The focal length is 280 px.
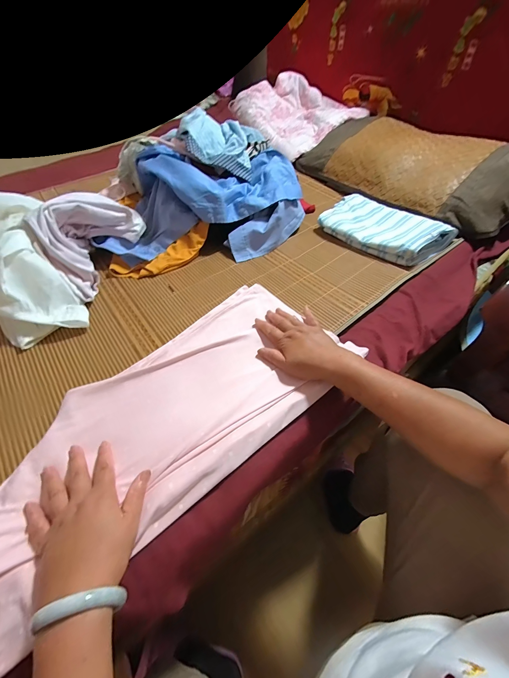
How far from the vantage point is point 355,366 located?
1.267ft

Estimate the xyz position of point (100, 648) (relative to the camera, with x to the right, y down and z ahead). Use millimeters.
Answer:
(-130, 261, 235)

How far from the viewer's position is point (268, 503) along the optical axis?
0.48 metres

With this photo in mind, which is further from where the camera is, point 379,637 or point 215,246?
point 215,246

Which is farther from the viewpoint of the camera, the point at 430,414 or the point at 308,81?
the point at 308,81

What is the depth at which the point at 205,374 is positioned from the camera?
445 mm

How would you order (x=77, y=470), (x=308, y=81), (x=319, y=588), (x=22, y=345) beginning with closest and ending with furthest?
(x=77, y=470)
(x=22, y=345)
(x=319, y=588)
(x=308, y=81)

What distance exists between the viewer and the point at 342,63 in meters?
1.01

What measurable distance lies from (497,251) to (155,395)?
80.4cm

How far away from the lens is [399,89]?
0.92 meters

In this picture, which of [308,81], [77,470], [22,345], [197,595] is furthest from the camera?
[308,81]

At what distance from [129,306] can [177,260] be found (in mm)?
158

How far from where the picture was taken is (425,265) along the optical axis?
1.967 ft

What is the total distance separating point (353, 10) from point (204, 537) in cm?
146.7

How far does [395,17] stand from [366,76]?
148 millimetres

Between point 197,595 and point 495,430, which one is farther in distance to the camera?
point 197,595

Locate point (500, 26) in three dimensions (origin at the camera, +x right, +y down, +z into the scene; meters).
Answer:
(0.631, -0.802, 0.715)

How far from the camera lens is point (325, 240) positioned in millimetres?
696

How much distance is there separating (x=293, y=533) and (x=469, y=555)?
43.7 cm

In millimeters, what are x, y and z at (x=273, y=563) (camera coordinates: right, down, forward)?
(44, 521, 645)

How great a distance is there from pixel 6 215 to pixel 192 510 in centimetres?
71.1

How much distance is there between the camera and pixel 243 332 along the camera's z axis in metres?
0.51

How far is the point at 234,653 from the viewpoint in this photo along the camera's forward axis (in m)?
0.55
